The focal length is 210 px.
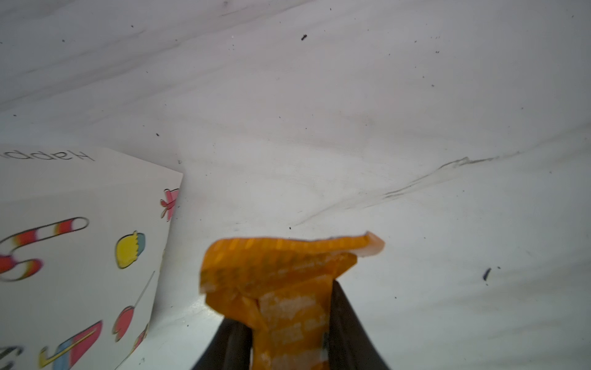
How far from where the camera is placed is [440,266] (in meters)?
0.218

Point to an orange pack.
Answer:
(277, 265)

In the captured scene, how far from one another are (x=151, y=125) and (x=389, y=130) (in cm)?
29.8

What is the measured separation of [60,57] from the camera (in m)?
0.301

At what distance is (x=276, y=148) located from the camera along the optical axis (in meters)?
0.249

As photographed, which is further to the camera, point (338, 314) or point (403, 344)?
point (403, 344)

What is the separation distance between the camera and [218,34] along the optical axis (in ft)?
0.888

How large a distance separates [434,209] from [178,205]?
298 mm

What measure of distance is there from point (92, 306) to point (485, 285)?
0.348 m

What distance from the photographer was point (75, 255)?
13.0cm

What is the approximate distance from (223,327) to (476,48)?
33.2 centimetres

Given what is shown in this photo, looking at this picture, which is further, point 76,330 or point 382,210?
point 382,210

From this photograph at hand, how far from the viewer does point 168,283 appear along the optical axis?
255mm

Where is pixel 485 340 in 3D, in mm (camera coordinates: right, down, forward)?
(199, 156, 208)

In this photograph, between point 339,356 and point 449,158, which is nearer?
point 339,356

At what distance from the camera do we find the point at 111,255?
156mm

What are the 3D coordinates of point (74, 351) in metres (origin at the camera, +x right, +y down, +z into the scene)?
(-0.142, 0.111, 0.138)

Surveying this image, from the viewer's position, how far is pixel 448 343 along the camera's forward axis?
0.212 meters
